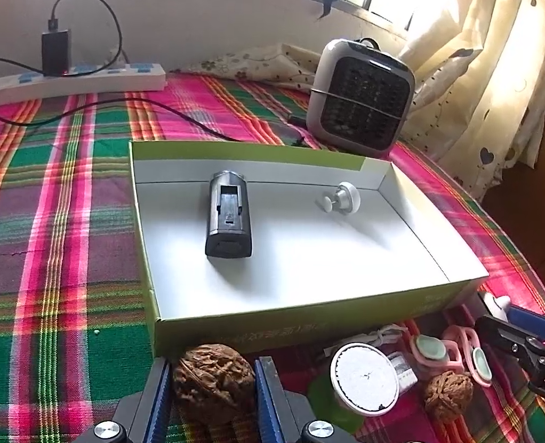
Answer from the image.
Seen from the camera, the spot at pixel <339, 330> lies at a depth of 6.4 inches.
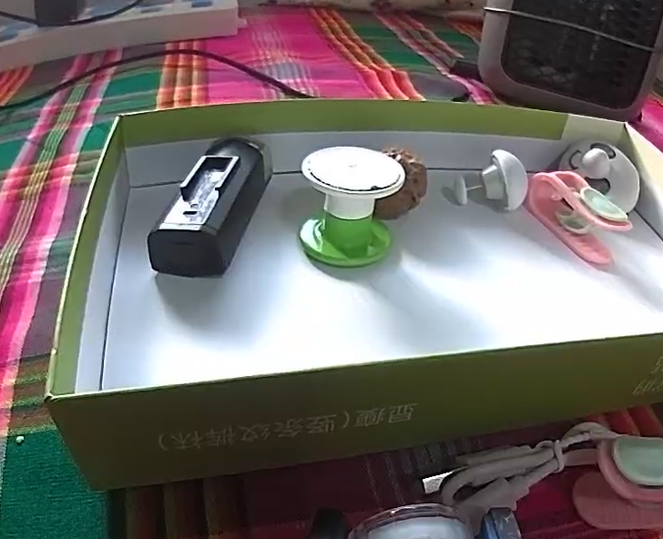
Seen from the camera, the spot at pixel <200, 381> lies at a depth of 4.2 inches.
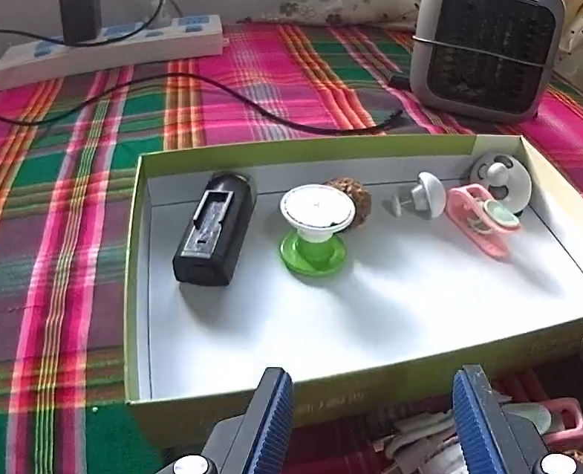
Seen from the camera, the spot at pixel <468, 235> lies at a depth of 9.7 inches.
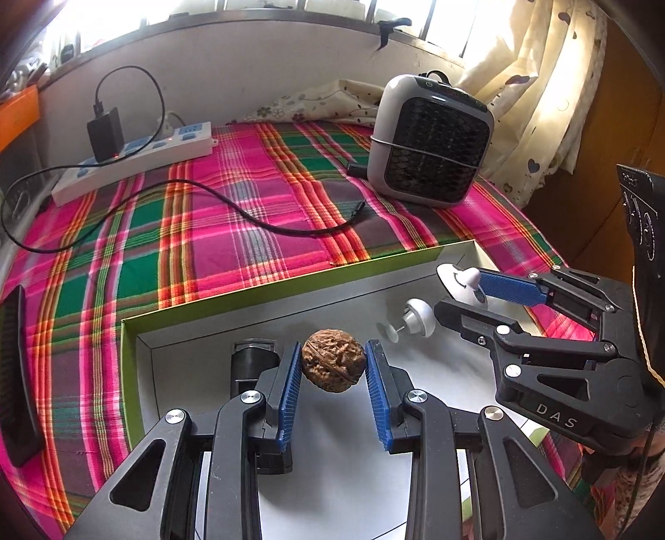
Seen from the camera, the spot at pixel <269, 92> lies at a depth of 13.8 inches.
